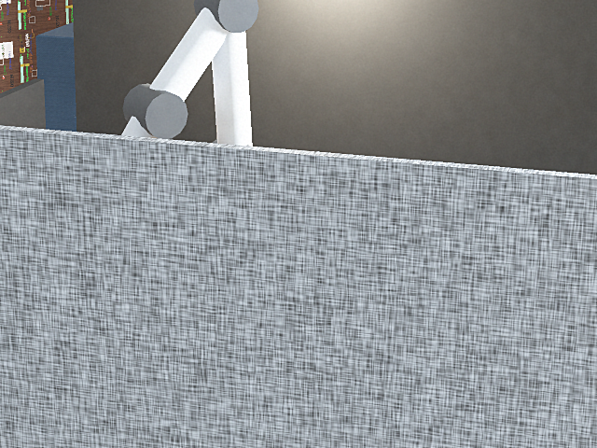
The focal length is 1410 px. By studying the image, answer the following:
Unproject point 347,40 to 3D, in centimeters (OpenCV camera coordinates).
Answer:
(9.9, -37.2, 286.5)

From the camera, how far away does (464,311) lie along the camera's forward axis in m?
1.851

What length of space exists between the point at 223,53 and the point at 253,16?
7.8 centimetres

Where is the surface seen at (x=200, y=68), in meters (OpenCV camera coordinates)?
(-0.158, -0.250, 2.271)

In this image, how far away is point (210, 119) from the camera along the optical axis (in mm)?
2994

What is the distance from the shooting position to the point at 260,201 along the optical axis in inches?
74.19

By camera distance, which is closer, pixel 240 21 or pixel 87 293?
pixel 87 293

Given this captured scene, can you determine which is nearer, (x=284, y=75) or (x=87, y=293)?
(x=87, y=293)

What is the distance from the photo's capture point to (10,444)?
6.906ft

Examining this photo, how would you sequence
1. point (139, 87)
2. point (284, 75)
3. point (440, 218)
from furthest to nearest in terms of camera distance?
1. point (284, 75)
2. point (139, 87)
3. point (440, 218)

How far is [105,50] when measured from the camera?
3015 millimetres

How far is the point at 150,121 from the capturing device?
2.225 m

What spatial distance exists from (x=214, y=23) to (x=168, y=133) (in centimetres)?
19.2

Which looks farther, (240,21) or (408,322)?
(240,21)

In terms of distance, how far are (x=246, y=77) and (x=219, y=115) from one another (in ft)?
0.256

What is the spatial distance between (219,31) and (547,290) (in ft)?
2.475

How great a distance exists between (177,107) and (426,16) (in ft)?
2.474

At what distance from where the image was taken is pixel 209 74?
9.732ft

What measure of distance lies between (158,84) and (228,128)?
155 millimetres

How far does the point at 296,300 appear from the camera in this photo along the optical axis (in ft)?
6.272

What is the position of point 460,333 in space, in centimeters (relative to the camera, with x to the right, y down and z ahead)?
(21.3, 14.4, 186.2)

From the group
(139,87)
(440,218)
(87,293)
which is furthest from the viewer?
(139,87)

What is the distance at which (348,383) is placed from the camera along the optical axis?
192.6cm
